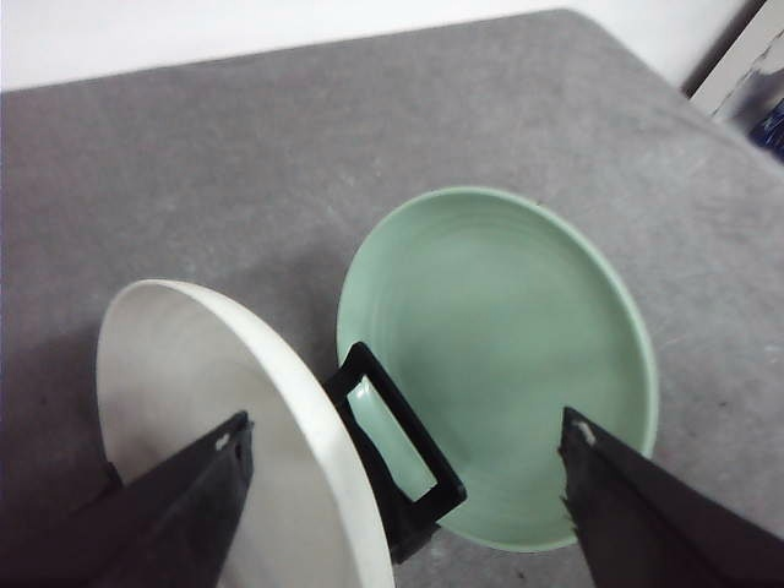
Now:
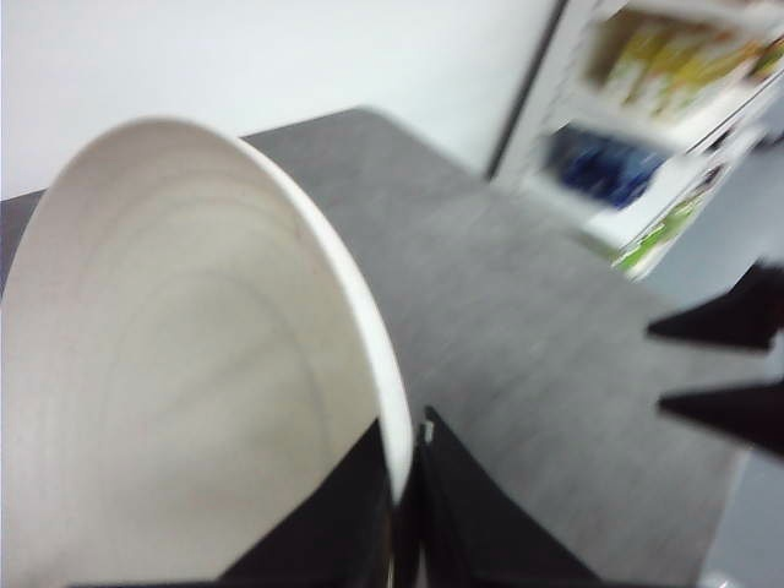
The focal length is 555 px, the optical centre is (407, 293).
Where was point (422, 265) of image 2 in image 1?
[634, 217]
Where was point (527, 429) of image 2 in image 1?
[758, 455]
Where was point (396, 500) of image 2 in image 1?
on the gripper
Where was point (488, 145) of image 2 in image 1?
[678, 78]
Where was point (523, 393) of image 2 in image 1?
[755, 407]
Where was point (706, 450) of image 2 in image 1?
out of view
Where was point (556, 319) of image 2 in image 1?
out of view
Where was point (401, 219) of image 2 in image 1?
[610, 155]
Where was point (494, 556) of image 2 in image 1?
on the gripper
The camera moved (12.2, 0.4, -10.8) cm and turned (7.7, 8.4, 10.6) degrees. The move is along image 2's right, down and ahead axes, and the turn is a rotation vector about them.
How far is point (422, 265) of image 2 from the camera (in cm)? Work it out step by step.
Same point in image 1: (634, 217)
Lens distortion: small
With the camera's turn undone = (634, 217) rotated by (-7.7, -8.4, -10.6) degrees = (532, 263)
Shift in x = 532 - 422 = 110 px
Pixels from centre = 532 - 407 = 125 px
Depth = (focal length · move right - pixels from centre · move ahead) / shift = (555 · 12.2 - 125 · (-10.8)) / 110 = (6771 - (-1350)) / 110 = 8121 / 110 = 73.8 cm
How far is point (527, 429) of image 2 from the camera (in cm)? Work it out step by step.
Same point in image 1: (758, 455)
Lens distortion: small
With the camera's turn undone = (758, 455) rotated by (-7.7, -8.4, -10.6) degrees = (693, 464)
Shift in x = 693 - 527 = 166 px
Pixels from centre = 693 - 407 = 286 px
Depth = (focal length · move right - pixels from centre · move ahead) / shift = (555 · 12.2 - 286 · (-10.8)) / 166 = (6771 - (-3088.8)) / 166 = 9859.8 / 166 = 59.4 cm
